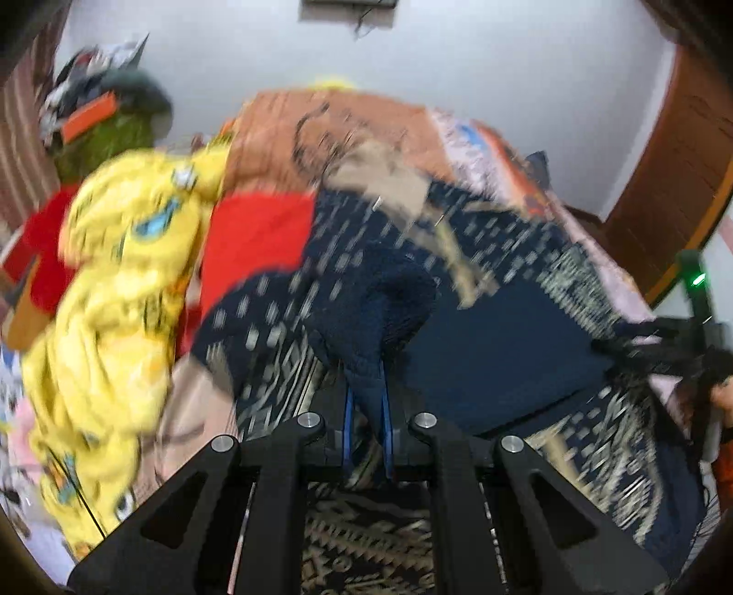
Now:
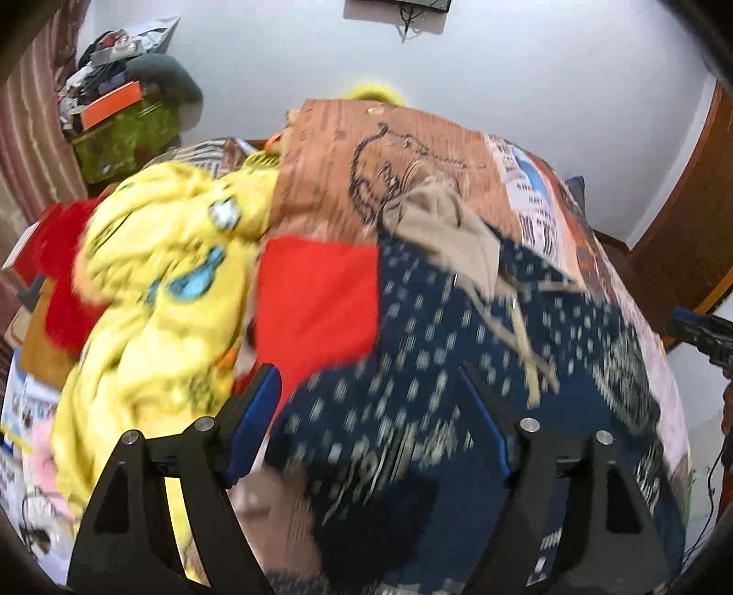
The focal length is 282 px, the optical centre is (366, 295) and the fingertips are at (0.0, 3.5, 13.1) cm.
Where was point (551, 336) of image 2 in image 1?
[482, 246]
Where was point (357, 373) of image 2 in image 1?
[279, 274]
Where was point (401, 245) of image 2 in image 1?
[337, 192]
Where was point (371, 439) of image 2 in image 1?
[288, 325]
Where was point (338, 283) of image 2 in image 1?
[274, 217]
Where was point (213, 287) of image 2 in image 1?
[170, 228]
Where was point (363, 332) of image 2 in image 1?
[293, 252]
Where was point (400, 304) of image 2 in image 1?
[326, 227]
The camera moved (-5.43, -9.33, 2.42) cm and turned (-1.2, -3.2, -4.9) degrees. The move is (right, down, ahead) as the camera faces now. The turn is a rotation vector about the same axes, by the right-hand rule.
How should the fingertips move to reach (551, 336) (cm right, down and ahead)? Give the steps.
Match in image 1: (482, 246)
Lens distortion: too large to triangulate
Estimated depth ≈ 26.1 cm
Right of the camera ≈ 20.5 cm
Down from the camera ≈ 4.5 cm
From the fingertips = (right, down, depth) - fingertips = (20.5, 4.5, 26.1) - (0.0, 3.5, 13.1) = (20.5, 1.0, 13.0) cm
If I closed now, would that point be between the fingertips? no
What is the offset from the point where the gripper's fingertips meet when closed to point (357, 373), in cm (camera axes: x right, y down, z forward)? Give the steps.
Match in image 1: (279, 274)
Lens distortion: small
Without the rotation = (279, 274) rotated by (1.2, 3.2, 4.9) degrees = (298, 262)
Parallax in y = 262 - 373 = -111 px
Pixels from centre = 262 - 295 = -33 px
Depth = (focal length * move down - pixels from centre * move ahead) / parallax = (282 * (-9.33) - (-33) * 2.42) / (-111) = (-2631.06 - (-79.86)) / (-111) = -2551.2 / (-111) = 23.0 cm
Right of the camera = (x - centre x) * depth / focal length = (357 - 366) * 23.0 / 282 = -0.7 cm
Down from the camera = (y - centre y) * depth / focal length = (373 - 295) * 23.0 / 282 = 6.4 cm
From the fingertips = (right, down, depth) - fingertips = (-0.7, 6.4, 23.0) - (0.0, 3.5, 13.1) = (-0.7, 2.9, 9.9) cm
If I closed now, would that point be between the fingertips? no
